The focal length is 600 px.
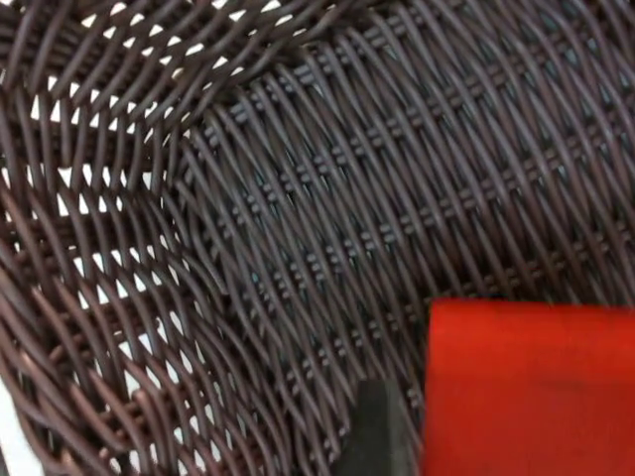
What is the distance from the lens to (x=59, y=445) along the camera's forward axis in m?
0.134

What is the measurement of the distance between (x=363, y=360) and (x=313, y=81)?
7.8 centimetres

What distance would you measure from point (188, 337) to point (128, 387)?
0.071ft

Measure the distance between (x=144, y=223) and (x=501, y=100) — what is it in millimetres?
101

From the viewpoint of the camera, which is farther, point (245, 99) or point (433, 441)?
point (245, 99)

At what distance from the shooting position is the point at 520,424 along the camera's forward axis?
0.123m

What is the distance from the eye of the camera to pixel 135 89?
0.159 m

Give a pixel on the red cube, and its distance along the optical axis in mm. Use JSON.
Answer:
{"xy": [526, 388], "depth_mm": 124}

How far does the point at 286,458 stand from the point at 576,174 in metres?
0.108

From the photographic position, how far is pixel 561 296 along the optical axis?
0.503ft

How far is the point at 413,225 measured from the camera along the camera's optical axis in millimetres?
161

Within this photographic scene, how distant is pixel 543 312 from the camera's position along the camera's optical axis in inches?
5.06

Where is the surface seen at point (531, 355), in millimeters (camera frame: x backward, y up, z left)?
(-125, -21, -44)

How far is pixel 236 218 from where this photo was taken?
17.3 cm

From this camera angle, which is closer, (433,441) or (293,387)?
(433,441)

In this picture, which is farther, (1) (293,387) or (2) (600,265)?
(1) (293,387)

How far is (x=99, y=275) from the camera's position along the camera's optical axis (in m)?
0.153

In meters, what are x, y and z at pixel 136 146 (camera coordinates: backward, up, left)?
(-0.166, 0.030, 0.049)
